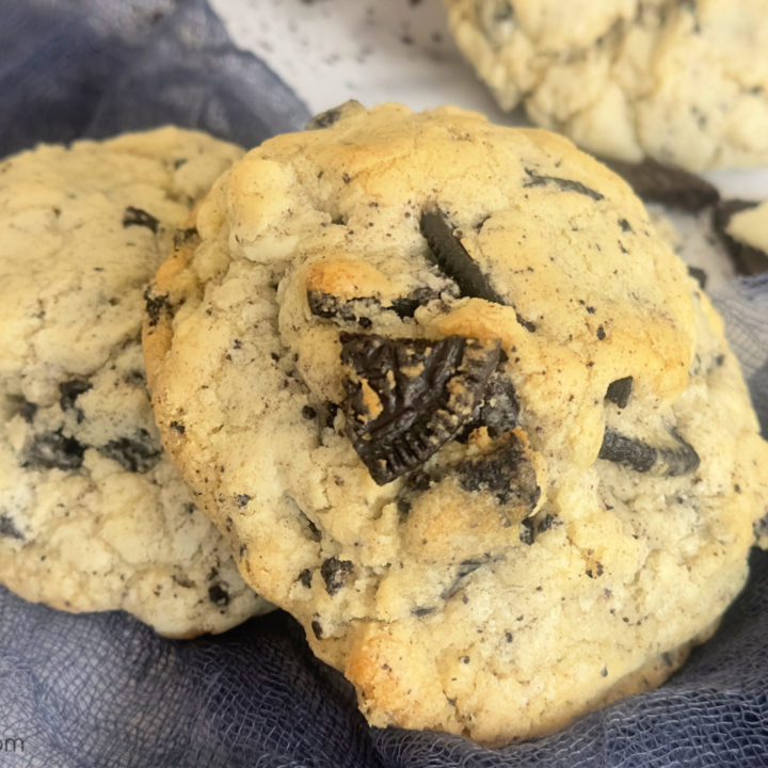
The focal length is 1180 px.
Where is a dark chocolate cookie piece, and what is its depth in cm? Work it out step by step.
Location: (411, 396)
Opposite edges: (352, 441), (497, 341)
Span in the image = sqrt((497 - 352)^2 + (441 - 341)^2) = 176 px
Actual span: about 2.2 cm
Depth = focal length * actual span / span in the image = 1180 * 2.2 / 176 = 14.8 cm
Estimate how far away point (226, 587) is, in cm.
18.5
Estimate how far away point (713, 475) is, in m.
0.18
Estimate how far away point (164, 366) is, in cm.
17.0
